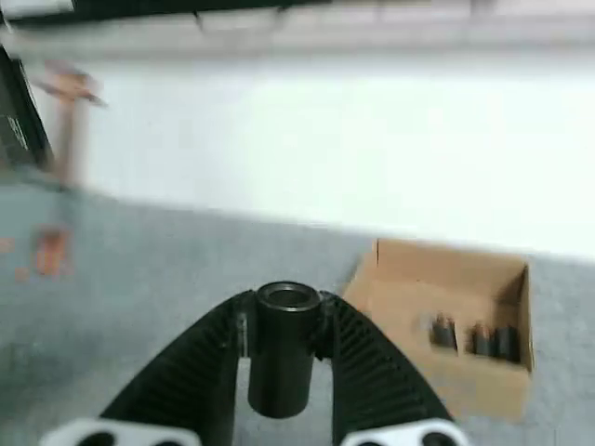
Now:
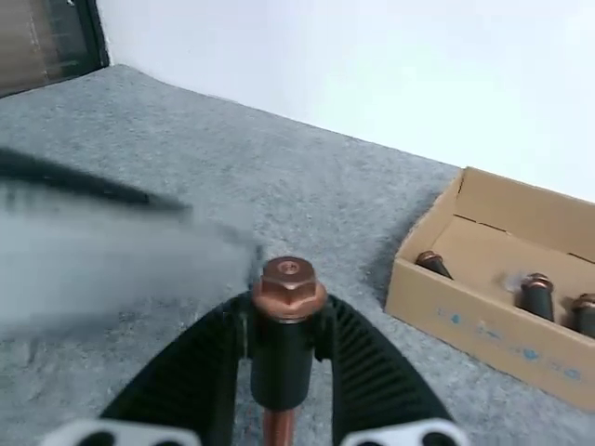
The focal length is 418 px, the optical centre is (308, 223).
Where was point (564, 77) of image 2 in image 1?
[435, 156]
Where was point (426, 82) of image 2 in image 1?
[336, 170]
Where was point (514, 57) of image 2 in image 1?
[396, 146]
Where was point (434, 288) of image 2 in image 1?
hidden
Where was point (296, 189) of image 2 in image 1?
[246, 274]
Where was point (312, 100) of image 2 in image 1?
[249, 194]
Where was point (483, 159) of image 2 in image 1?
[394, 223]
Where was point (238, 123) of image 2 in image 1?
[188, 222]
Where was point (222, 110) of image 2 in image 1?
[172, 212]
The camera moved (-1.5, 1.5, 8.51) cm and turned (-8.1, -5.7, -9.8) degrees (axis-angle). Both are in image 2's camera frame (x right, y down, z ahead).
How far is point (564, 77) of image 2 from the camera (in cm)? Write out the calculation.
In image 1: (435, 156)
Lens distortion: small
Without the rotation = (435, 156) rotated by (8.1, 5.7, 9.8) degrees = (502, 118)
Shift in x = 502 - 564 = -62 px
Pixels from centre = 502 - 308 = 194 px
Depth = (focal length · move right - pixels from centre · move ahead) / shift = (418 · (-1.5) - 194 · 8.51) / (-62) = (-627 - 1650.94) / (-62) = -2277.94 / (-62) = 36.7 cm
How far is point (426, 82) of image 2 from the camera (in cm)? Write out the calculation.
In image 1: (336, 170)
Lens distortion: small
Without the rotation = (336, 170) rotated by (8.1, 5.7, 9.8) degrees = (394, 117)
Shift in y = 117 - 82 = 35 px
Pixels from centre = 117 - 223 = -106 px
Depth = (focal length · move down - pixels from centre · move ahead) / shift = (418 · 1.5 - (-106) · 8.51) / 35 = (627 - (-902.06)) / 35 = 1529.06 / 35 = 43.7 cm
